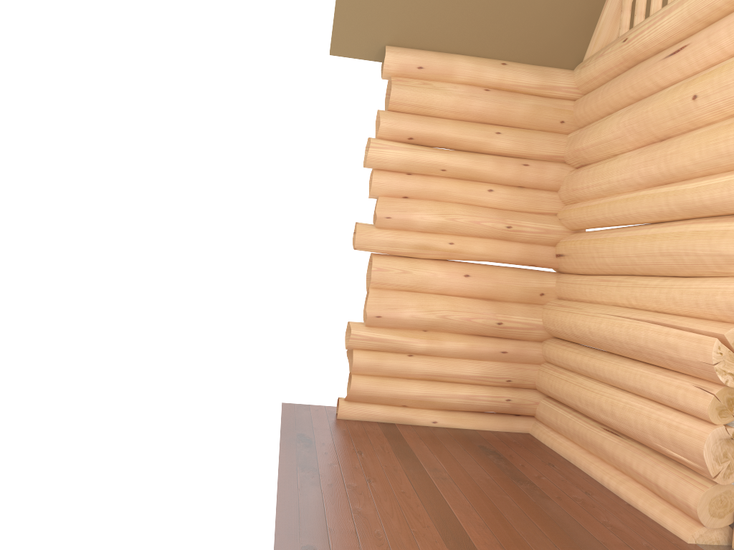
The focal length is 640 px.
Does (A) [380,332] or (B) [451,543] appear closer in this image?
(B) [451,543]

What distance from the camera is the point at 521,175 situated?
7472 millimetres

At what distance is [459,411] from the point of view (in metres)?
7.66

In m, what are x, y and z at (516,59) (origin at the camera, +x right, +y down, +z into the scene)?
(1.77, -2.55, 7.54)

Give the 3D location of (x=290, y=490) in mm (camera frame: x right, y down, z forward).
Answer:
(-590, 1665, 4915)

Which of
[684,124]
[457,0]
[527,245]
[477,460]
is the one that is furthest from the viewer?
[527,245]

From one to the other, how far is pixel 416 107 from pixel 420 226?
139cm

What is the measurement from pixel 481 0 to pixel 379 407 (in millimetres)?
4772

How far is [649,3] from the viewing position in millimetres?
7162

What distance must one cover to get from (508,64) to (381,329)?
3473mm

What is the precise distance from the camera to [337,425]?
23.3ft

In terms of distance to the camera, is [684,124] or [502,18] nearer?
[684,124]

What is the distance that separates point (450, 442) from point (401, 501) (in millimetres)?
2019

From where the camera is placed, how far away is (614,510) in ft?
17.0

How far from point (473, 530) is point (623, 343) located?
2.32 meters

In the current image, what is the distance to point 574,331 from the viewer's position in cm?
668

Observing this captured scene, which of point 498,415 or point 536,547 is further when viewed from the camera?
point 498,415

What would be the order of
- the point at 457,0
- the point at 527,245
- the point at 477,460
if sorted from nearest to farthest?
the point at 477,460 → the point at 457,0 → the point at 527,245

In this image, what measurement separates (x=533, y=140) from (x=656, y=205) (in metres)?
2.24

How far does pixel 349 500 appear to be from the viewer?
15.8ft

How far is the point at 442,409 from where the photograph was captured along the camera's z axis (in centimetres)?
763

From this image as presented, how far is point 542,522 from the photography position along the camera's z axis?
476 centimetres

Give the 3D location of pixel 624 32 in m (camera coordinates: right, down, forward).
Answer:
(2.78, -2.62, 6.86)
